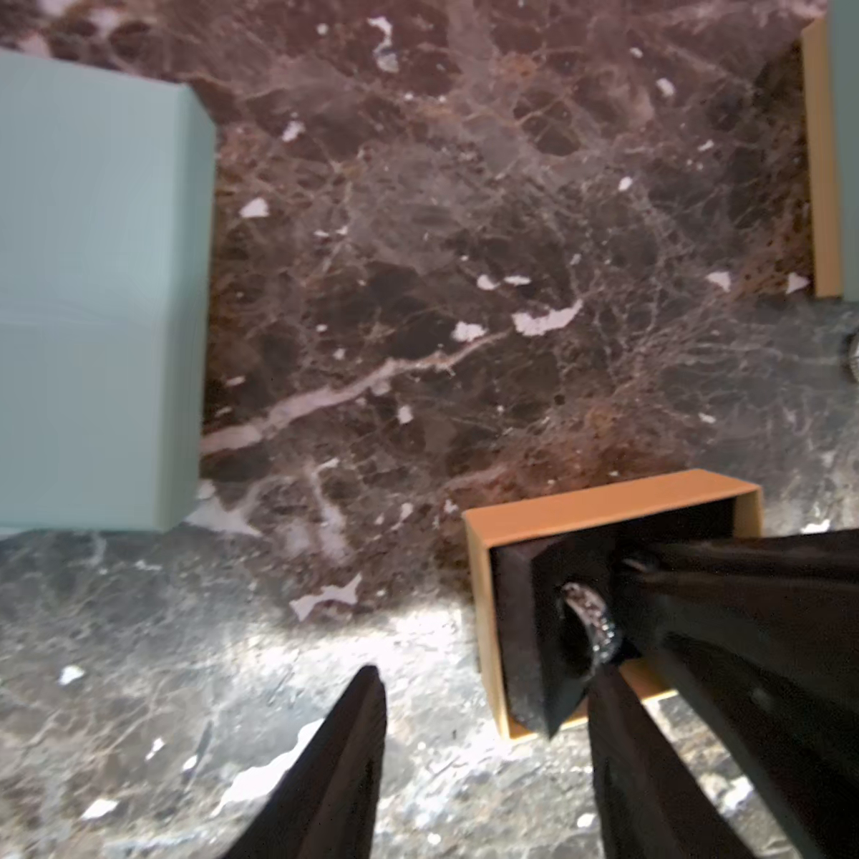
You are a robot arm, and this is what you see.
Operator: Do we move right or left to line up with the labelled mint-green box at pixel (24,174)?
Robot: Pretty sure it's left.
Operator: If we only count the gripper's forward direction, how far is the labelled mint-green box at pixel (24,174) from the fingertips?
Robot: Estimated 31 millimetres.
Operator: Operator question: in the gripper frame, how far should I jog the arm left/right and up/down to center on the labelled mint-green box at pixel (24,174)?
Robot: Go 80 millimetres left and 85 millimetres up.
